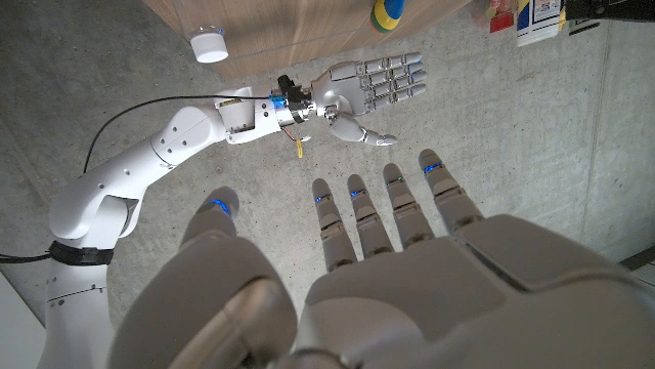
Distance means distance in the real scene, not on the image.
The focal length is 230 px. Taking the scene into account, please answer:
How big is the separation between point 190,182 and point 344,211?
23.68 inches

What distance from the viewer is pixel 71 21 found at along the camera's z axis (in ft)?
2.166

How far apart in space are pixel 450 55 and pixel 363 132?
80.2 cm

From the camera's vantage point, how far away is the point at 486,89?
39.88 inches

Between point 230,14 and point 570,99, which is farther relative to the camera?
point 570,99

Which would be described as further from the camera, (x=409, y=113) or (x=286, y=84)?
(x=409, y=113)

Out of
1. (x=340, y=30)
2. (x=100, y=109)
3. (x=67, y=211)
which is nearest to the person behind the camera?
(x=67, y=211)

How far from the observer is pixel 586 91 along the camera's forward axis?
3.781ft

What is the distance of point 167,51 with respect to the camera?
72.8 centimetres

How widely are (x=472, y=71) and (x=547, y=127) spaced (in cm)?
54.4

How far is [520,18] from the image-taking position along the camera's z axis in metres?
0.775

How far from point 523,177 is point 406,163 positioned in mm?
698

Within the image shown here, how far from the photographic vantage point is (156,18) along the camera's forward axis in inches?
27.58

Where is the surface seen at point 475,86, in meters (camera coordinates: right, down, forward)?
(0.644, -0.440, 0.995)

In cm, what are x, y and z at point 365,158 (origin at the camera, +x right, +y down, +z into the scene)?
(15.6, -14.4, 95.2)

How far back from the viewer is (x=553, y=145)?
118.1 cm

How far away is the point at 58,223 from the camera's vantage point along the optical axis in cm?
36.1

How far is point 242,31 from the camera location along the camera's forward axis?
0.433 meters

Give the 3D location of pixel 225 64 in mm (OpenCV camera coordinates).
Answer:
(-270, -318, 596)

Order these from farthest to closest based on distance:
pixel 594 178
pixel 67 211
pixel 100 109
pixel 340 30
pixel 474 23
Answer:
pixel 594 178 → pixel 474 23 → pixel 100 109 → pixel 340 30 → pixel 67 211

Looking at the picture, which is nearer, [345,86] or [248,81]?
[345,86]

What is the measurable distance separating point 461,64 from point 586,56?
0.720 meters

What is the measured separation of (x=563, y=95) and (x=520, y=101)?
0.266 m
